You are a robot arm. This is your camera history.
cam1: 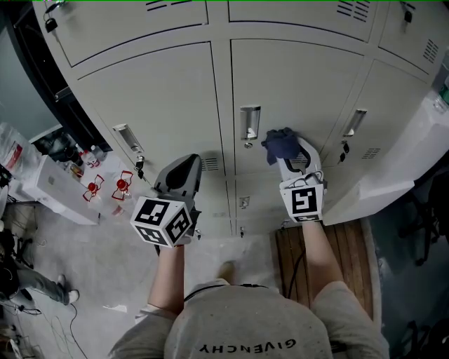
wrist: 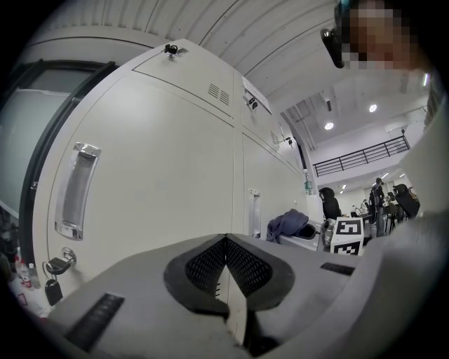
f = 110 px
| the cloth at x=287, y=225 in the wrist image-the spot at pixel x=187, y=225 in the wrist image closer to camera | The spot at pixel x=187, y=225 in the wrist image |
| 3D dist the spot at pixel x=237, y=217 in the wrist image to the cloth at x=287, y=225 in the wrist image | 0.12 m |
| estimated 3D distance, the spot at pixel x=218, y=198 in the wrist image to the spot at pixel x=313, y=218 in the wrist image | 0.70 m |
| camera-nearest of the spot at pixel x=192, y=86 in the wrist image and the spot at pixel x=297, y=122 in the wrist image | The spot at pixel x=192, y=86 in the wrist image |
